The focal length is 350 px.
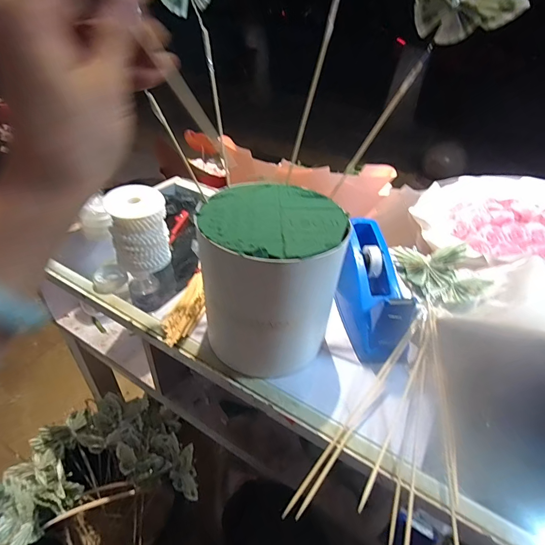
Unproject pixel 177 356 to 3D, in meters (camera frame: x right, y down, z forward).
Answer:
(-0.131, 0.116, 0.488)

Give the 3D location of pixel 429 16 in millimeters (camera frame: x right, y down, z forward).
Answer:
(152, -247, 342)

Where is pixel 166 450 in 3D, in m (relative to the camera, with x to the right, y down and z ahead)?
(-0.225, 0.377, 0.747)

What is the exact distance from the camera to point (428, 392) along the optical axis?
0.439 metres

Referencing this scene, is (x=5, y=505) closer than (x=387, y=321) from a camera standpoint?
No

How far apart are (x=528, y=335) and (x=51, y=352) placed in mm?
1480

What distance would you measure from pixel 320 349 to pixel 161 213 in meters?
0.323

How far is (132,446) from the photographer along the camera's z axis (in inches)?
28.85

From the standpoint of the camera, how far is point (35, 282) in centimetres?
18.6

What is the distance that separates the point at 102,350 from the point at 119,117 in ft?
1.908

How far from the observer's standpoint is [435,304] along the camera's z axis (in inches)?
19.15

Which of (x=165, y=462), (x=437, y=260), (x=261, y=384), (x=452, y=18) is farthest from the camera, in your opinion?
(x=165, y=462)

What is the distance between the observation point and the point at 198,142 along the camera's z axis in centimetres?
141.0

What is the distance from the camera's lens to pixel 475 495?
447 millimetres

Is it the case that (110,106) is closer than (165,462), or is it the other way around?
(110,106)

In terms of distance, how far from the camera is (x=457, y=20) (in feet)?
1.104

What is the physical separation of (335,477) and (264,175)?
27.51 inches

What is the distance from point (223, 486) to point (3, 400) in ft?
2.808

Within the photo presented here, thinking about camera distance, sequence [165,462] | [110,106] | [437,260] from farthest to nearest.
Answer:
[165,462] → [437,260] → [110,106]

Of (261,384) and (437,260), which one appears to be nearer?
(261,384)

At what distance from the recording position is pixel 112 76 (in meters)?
0.179

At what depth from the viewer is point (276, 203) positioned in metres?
0.415

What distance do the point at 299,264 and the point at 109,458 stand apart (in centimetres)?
75.1
